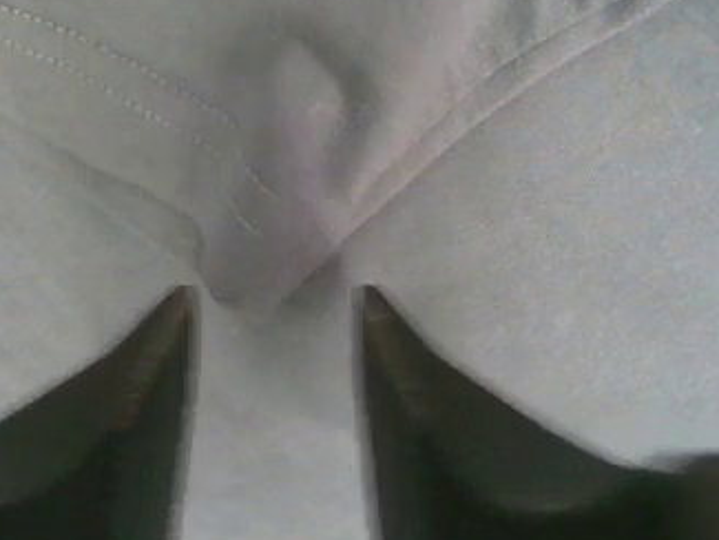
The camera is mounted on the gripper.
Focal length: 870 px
(1) What distance separates pixel x=713, y=142 from the camera in mm? Reply in plain English.
Solution: Looking through the camera, pixel x=713, y=142 is about 144 millimeters away.
(2) Find the distance between pixel x=611, y=401 and pixel x=525, y=437. In mm, please. Reply in plain English.
Solution: A string stretched from pixel x=611, y=401 to pixel x=525, y=437 would measure 90 millimeters.
(3) camera distance: pixel x=611, y=401 less than pixel x=133, y=525?
Solution: no
(4) Can you tell me whether pixel x=525, y=437 or pixel x=98, y=175 is closer to the camera? Reply in plain English.
Solution: Of pixel x=525, y=437 and pixel x=98, y=175, the one in front from the camera's view is pixel x=525, y=437.
(5) Give me the depth of pixel x=397, y=492. In mm, please. Reply in plain English.
Solution: The camera sees pixel x=397, y=492 at a depth of 109 millimeters.
(6) For the log: distance between pixel x=304, y=406 and pixel x=713, y=142 in mm? Reply in plain English.
Solution: Pixel x=304, y=406 and pixel x=713, y=142 are 92 millimeters apart.
(7) Please tell me the depth of pixel x=304, y=406 as seen from the camera. In mm, please. Reply in plain English.
Solution: By my estimate, pixel x=304, y=406 is 181 millimeters from the camera.
